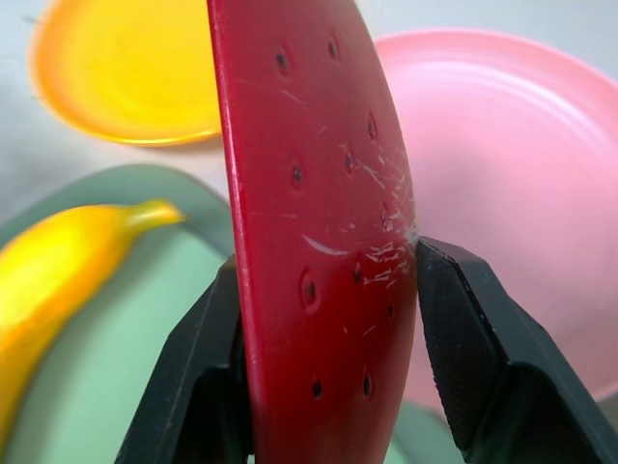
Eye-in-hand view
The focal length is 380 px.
Q1. Check: the spot at (x=150, y=139) nearer than 140 mm to camera?
A1. no

Q2. For my depth test, please say which of the spot at (x=90, y=230) and the wedge at (x=318, y=241) is the farther object. Use a full sentence.
A2. Between the wedge at (x=318, y=241) and the spot at (x=90, y=230), the one that lies farther from the camera is the spot at (x=90, y=230).

Q3. Please tell me the depth of the spot at (x=371, y=217) as seen from the camera. Answer in millimetres. Use a full sentence.
A3. The spot at (x=371, y=217) has a depth from the camera of 82 mm.

Q4. How far is the spot at (x=102, y=179) from me, looking through this camera (millimetres)? Use a full sentence.
A4. The camera is separated from the spot at (x=102, y=179) by 230 mm.

Q5. how far away is the spot at (x=366, y=419) from the camera in this shot
Answer in millimetres. Use a full sentence.
A5. In camera coordinates, the spot at (x=366, y=419) has a depth of 76 mm.

